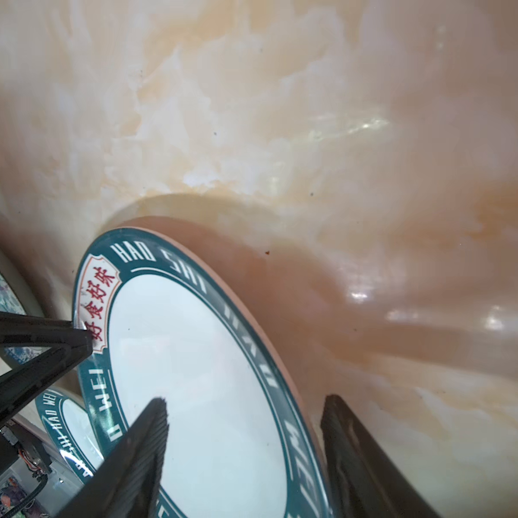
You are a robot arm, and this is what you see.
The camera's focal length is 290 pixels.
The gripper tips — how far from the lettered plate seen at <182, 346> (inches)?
2.3
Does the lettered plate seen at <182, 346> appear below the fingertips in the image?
no
